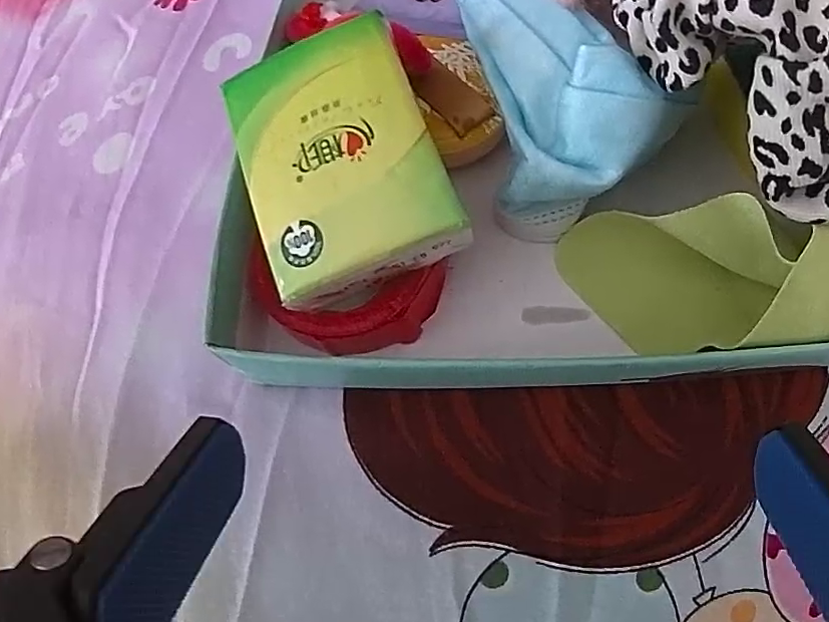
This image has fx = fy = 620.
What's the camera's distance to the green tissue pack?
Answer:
14.0 cm.
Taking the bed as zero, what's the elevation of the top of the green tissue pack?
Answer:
5.2 cm.
